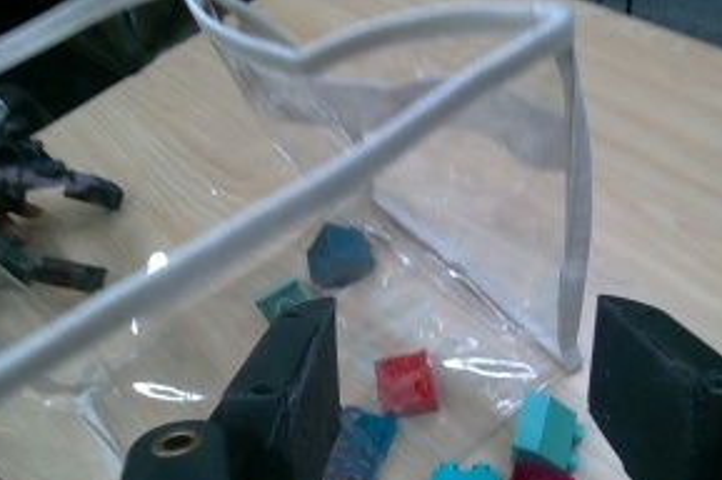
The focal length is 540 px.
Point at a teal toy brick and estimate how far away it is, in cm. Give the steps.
Pixel: (550, 431)
Endpoints: (542, 464), (556, 401)
Apparent span = √((556 - 542)² + (464 - 401)²) = 65 px
Actual span ≈ 3.2 cm
Distance from the camera = focal length × actual span / apparent span = 540 × 3.2 / 65 = 26.6 cm
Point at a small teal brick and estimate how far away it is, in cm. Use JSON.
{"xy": [288, 291], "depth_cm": 34.9}
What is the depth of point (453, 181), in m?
0.407
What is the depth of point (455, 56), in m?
0.487
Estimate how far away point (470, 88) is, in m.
0.149
